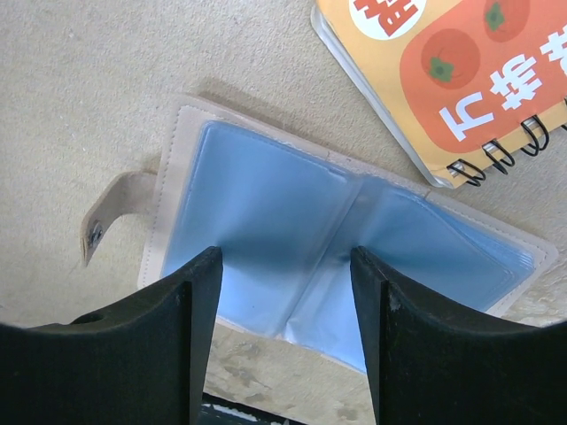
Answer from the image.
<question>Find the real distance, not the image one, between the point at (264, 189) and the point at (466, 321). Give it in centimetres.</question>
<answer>Roughly 9.0 centimetres.</answer>
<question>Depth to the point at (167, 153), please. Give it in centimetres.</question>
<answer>About 14.5 centimetres from the camera.</answer>
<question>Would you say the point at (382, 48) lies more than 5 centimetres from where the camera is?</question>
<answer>yes</answer>
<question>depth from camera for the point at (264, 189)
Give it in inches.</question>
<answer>5.5 inches, roughly.</answer>
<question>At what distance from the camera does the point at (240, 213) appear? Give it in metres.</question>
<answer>The point at (240, 213) sits about 0.148 metres away.</answer>
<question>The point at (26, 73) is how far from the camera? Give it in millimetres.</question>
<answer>It's roughly 137 millimetres from the lens.</answer>
